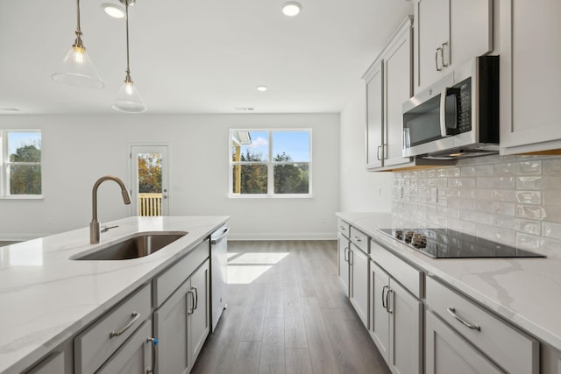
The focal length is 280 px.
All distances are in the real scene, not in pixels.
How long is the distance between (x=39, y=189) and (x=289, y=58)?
6048mm

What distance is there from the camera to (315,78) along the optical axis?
3.85 meters

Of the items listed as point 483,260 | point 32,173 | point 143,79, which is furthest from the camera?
point 32,173

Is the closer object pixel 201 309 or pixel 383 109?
pixel 201 309

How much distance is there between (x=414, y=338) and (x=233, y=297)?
2.01 meters

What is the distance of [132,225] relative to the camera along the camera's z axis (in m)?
2.21

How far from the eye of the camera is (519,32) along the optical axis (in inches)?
42.7

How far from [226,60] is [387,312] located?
300 cm

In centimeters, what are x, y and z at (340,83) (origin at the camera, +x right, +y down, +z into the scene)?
(86, -148, 406)

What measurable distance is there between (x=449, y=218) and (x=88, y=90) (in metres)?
5.17

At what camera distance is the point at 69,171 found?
591 cm

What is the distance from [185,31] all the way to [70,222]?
527 centimetres

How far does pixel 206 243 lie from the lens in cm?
204

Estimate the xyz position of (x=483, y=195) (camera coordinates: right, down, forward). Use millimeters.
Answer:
(1203, 52, 1686)

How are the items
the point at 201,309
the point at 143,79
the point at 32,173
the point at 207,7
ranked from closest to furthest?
1. the point at 201,309
2. the point at 207,7
3. the point at 143,79
4. the point at 32,173

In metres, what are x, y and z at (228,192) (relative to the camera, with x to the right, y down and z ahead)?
(-1.07, 0.11, 5.82)

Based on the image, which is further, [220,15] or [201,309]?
[220,15]

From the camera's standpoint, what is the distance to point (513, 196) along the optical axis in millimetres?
1473

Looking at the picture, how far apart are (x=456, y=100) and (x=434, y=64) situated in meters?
0.43

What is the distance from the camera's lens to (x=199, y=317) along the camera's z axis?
1813 mm

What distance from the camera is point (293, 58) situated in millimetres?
3211

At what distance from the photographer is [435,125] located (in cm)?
158
